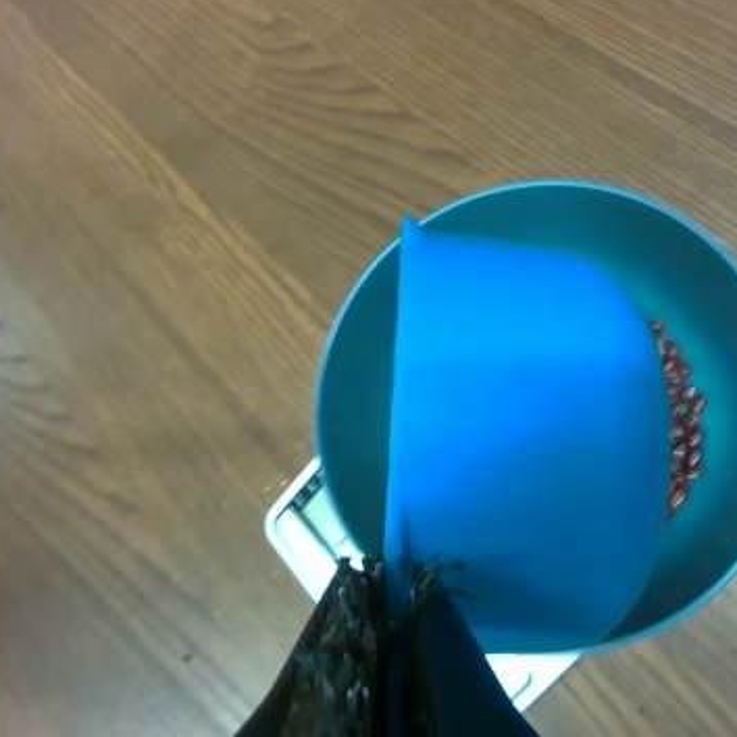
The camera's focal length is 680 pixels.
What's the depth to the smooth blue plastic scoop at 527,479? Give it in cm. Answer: 10.0cm.
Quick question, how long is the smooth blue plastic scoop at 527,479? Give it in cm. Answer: 7.0cm.
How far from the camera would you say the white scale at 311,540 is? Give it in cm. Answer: 34.7cm.
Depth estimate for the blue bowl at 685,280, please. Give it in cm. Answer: 25.8cm.
